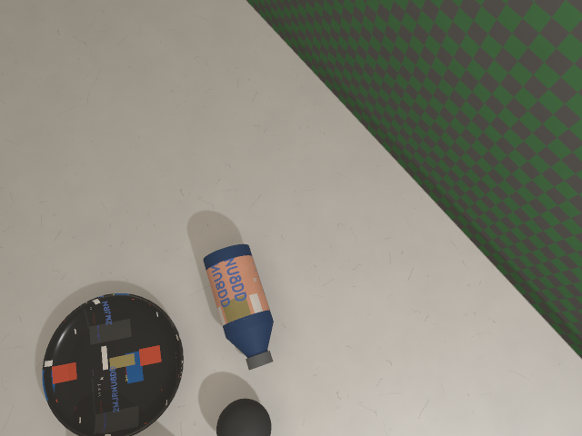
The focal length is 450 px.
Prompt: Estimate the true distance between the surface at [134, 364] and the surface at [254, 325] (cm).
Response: 17

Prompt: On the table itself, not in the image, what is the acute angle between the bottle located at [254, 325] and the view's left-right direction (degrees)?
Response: 71

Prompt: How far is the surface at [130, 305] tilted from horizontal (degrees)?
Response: 24

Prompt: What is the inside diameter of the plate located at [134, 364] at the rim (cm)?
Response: 17

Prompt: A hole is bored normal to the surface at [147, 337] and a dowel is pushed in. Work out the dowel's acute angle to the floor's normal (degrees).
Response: 0

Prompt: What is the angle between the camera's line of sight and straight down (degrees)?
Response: 16

